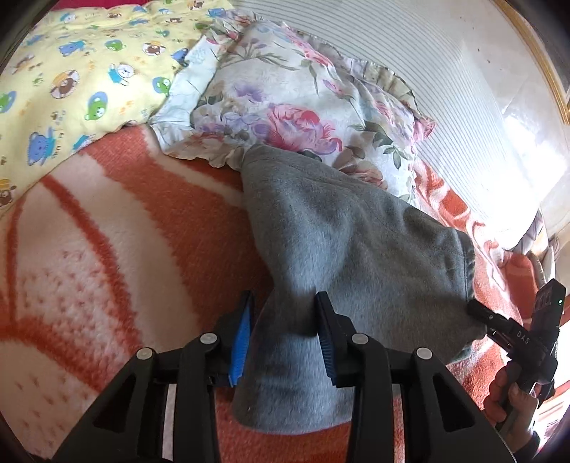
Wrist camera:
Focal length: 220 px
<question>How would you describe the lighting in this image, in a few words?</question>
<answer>Bright and fairly even</answer>
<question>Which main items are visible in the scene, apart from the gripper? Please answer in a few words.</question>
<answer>Grey cloth, pillows, patterned blanket, hand</answer>
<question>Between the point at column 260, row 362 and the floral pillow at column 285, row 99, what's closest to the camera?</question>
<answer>The point at column 260, row 362</answer>
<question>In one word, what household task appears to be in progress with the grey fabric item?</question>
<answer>Folding</answer>
